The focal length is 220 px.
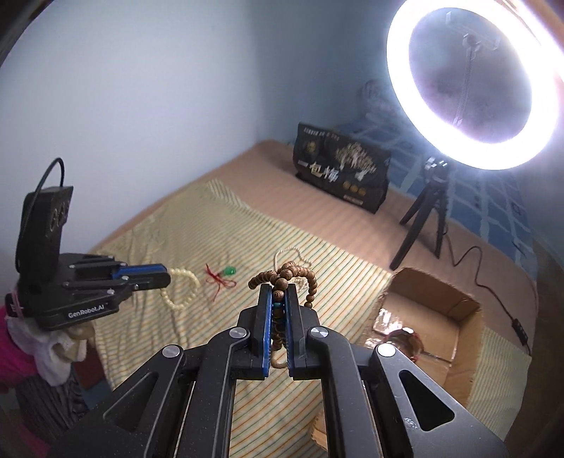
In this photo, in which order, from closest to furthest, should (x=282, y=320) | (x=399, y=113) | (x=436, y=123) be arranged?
(x=282, y=320) < (x=436, y=123) < (x=399, y=113)

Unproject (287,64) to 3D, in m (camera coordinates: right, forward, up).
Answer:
(0.032, 0.569, 0.574)

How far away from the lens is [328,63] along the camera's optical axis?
2.198ft

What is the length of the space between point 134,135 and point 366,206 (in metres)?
0.570

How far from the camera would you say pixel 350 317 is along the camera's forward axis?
0.947ft

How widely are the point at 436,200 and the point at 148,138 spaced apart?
24.44 inches

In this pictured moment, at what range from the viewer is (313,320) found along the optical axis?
0.092 meters

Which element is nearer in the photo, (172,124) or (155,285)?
(155,285)

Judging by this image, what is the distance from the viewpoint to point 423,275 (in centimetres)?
25.5

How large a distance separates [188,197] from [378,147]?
0.453 metres

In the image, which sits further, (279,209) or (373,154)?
(279,209)

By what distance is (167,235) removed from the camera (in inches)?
17.02

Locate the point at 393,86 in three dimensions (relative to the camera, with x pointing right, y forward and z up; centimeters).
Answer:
(17.4, 23.4, 22.2)

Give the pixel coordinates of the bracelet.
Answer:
(183, 288)

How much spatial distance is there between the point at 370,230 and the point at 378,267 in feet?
0.308

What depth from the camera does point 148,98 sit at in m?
0.372

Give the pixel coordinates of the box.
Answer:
(465, 356)

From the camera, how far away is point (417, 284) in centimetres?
26.8

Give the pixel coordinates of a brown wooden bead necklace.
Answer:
(285, 273)

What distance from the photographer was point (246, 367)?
0.210 ft
